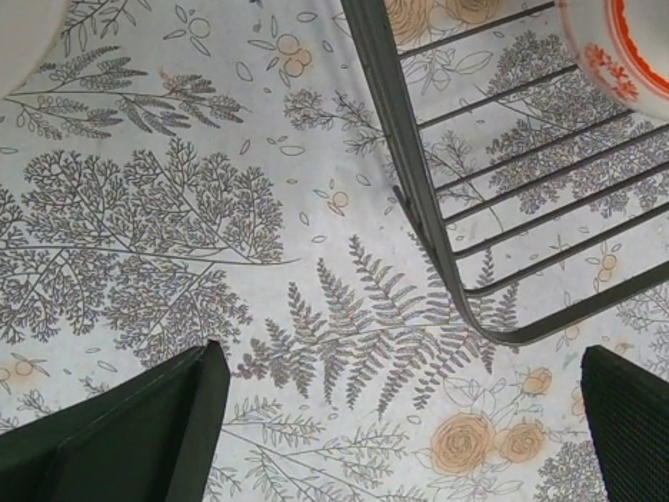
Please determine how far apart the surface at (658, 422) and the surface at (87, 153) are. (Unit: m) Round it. 0.24m
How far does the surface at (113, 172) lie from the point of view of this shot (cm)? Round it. 27cm
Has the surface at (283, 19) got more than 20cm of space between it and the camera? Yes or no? Yes
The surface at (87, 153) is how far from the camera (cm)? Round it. 27cm
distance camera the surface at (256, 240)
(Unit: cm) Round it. 29cm
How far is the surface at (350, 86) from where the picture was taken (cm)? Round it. 28cm
